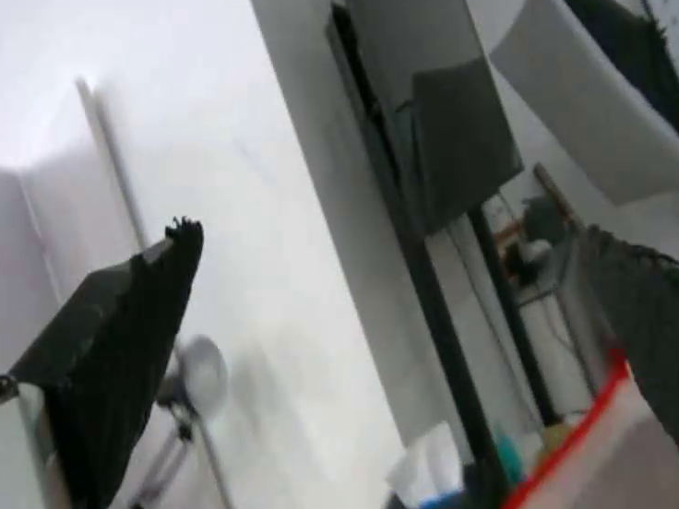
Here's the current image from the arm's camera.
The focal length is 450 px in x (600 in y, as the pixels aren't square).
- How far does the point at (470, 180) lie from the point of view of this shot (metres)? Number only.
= 1.045
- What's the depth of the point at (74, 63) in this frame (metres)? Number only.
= 1.228
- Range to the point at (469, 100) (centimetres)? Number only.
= 119.0
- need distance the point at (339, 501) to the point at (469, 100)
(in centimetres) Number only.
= 81.8
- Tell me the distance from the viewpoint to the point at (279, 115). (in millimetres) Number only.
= 894
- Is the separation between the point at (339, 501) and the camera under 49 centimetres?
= no
